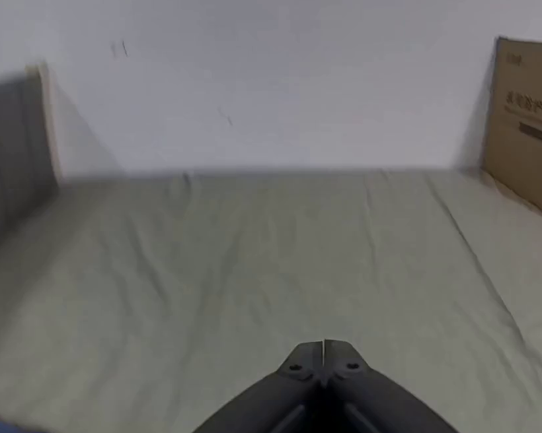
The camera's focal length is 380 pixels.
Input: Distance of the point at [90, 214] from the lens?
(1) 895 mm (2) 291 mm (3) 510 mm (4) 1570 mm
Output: 1
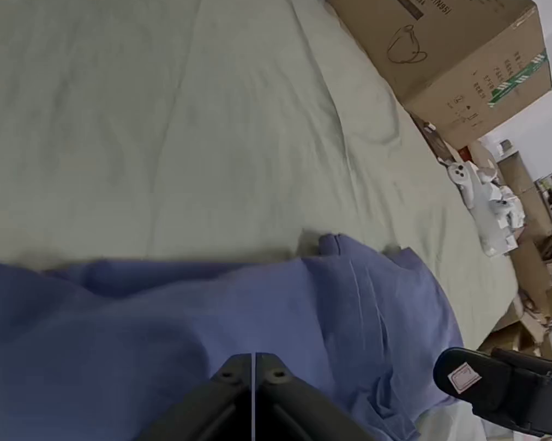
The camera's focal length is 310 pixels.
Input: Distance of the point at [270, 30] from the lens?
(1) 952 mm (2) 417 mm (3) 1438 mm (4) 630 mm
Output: 2
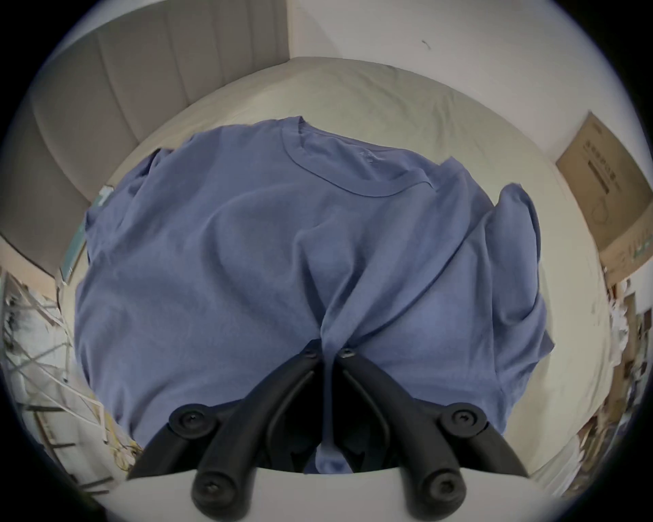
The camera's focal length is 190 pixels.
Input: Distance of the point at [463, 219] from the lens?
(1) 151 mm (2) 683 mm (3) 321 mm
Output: 1
